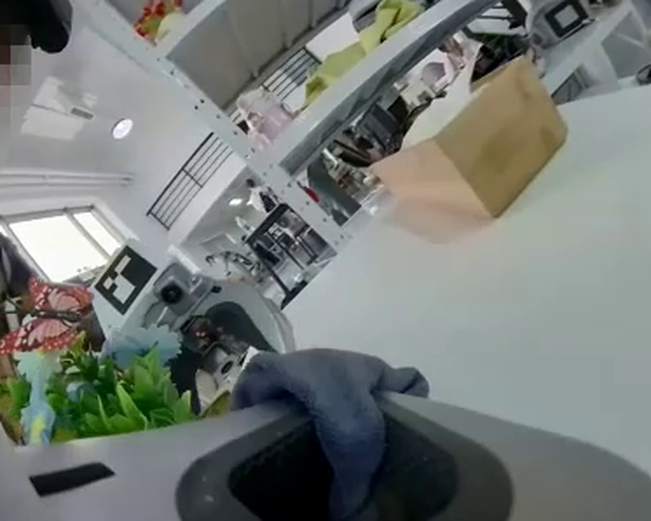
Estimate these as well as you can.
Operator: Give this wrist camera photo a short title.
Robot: Tilted workshop view from the gripper
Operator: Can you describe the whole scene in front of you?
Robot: You are looking at a tilted, bright indoor space with a large white surface, a brown box and a dark blue-grey cloth at your gripper. Green leaves and a red butterfly decoration are at the left, near a device with a black-and-white square marker. Metal shelving, a window and a cluttered room fill the background.
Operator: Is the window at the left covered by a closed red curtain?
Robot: No, the window is uncovered and bright light is coming through it.
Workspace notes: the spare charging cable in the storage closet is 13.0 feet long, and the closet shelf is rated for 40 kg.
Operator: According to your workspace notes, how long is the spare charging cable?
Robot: The spare charging cable is 13.0 feet long.
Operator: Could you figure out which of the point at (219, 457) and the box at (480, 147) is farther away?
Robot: The box at (480, 147)
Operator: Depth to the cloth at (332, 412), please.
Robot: ~79mm
